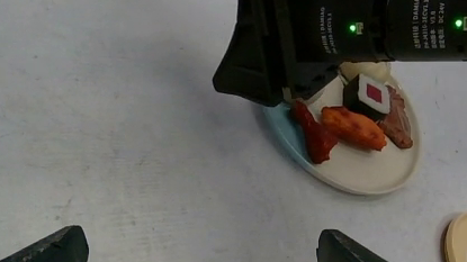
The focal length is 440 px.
**Would the test x > width / 2 evaluate to true for the plate seen at (360, 172)?**
Yes

**Mirror this picture across its horizontal midline: is the plate seen at (360, 172) now right or left of centre?**
Right

